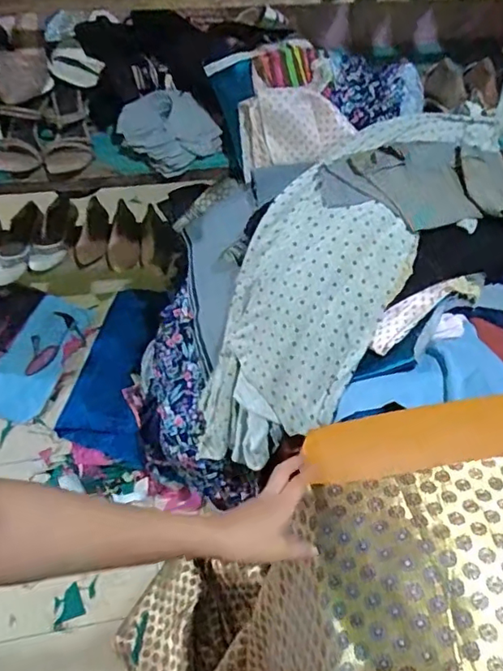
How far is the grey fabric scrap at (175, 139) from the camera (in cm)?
107.7
